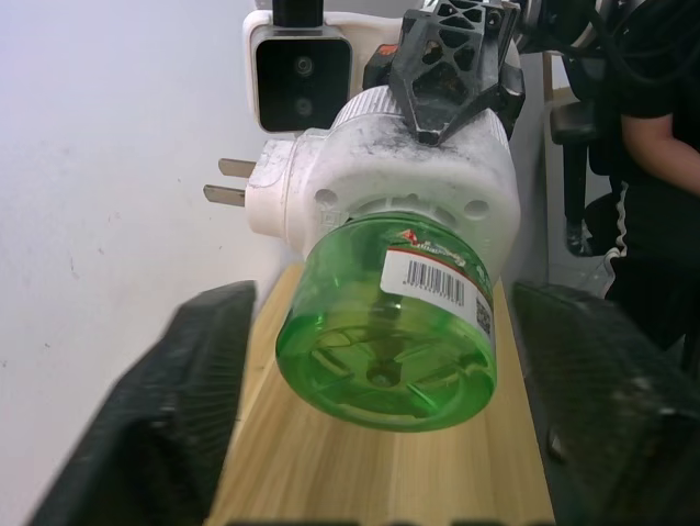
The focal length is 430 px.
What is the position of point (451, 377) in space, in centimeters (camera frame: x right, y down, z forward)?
(2.1, 2.3, 8.9)

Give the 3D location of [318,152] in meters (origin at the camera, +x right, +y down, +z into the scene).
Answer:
(-0.009, -0.032, 0.124)

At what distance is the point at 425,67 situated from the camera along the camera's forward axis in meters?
0.12

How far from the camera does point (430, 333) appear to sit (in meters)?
0.08

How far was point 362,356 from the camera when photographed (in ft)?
0.29

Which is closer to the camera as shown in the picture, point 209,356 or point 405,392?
point 209,356

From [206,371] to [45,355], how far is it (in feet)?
1.11

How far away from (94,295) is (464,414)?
0.38 metres

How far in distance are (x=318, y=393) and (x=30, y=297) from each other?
12.77 inches

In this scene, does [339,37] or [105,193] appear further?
[105,193]

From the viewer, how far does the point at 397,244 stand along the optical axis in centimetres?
8.9

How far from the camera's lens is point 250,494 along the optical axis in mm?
312

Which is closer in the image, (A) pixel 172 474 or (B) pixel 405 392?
(A) pixel 172 474

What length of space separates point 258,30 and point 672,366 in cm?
17.8

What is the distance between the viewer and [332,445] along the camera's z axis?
334 mm

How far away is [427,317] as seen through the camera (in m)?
0.08

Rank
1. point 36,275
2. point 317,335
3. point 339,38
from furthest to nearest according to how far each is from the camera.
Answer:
1. point 36,275
2. point 339,38
3. point 317,335

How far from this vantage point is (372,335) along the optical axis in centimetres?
8.3

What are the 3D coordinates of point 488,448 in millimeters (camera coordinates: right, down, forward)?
(97, 129, 300)

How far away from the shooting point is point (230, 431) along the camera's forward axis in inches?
3.17

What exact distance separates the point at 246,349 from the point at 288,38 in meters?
0.14

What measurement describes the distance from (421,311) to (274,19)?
15.4 cm

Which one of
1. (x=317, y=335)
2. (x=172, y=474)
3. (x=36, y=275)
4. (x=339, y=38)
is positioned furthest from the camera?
(x=36, y=275)
